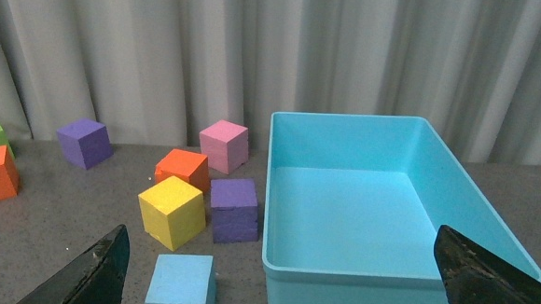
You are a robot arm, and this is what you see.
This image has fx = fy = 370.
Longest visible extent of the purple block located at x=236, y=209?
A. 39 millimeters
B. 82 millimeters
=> B
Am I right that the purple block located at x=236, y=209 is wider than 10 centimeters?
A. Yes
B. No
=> B
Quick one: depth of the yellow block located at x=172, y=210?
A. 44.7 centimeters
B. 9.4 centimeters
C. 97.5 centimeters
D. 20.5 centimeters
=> A
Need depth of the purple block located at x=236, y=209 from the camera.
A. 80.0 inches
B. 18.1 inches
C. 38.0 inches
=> B
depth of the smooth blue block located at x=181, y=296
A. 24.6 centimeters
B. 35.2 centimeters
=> B
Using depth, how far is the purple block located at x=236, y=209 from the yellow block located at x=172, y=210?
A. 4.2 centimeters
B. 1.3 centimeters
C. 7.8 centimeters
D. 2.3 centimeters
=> C
